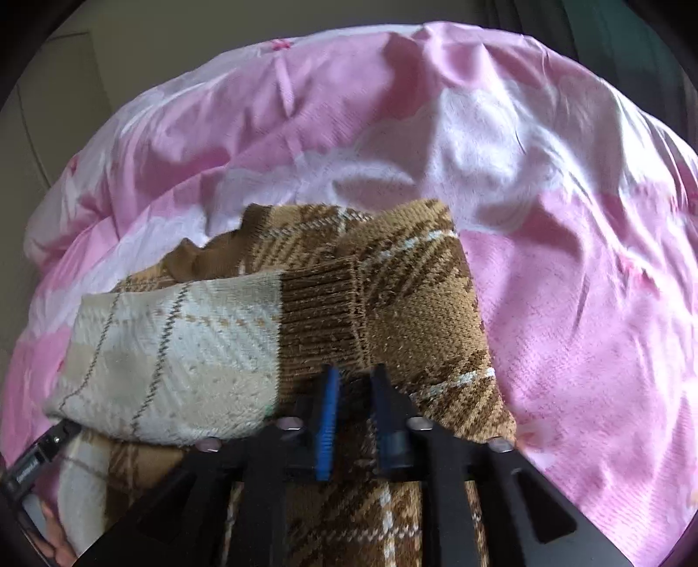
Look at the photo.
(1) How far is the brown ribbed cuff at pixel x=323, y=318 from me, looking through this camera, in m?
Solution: Estimated at 0.135 m.
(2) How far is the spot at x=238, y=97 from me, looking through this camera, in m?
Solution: 0.234 m.
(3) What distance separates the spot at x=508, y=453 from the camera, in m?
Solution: The camera is 0.063 m from the spot at x=508, y=453.
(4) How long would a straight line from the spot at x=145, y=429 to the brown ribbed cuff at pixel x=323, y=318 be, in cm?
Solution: My estimate is 12.8 cm.
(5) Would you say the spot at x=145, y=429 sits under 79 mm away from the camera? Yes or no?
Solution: No
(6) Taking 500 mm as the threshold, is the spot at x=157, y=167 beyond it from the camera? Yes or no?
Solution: No
